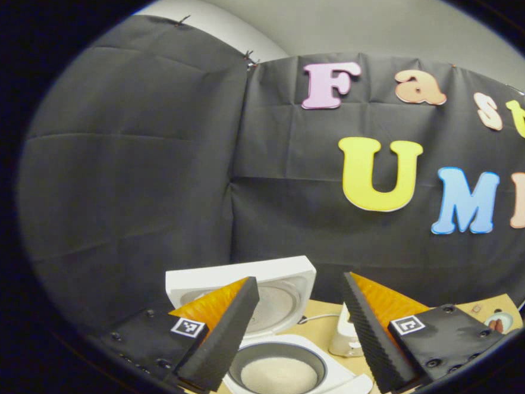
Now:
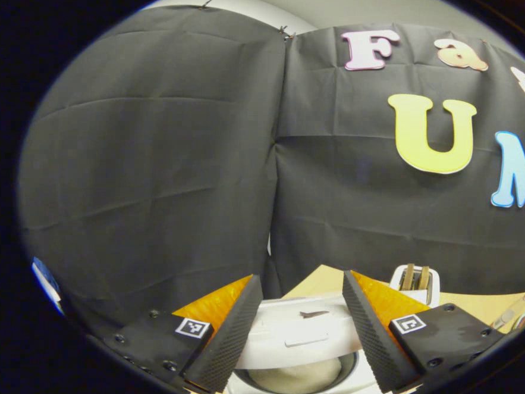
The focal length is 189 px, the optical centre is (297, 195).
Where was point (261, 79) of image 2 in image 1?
[217, 118]
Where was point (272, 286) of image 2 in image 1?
hidden
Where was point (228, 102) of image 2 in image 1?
[191, 138]
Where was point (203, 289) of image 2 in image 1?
hidden
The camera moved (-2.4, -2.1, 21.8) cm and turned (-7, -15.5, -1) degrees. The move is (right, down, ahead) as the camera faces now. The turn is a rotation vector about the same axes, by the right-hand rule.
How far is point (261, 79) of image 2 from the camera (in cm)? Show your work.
In image 1: (217, 118)
Lens distortion: too large to triangulate
Estimated depth ~ 59.5 cm
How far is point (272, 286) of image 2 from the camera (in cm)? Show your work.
In image 1: hidden, so can't triangulate
Estimated depth ~ 86.7 cm
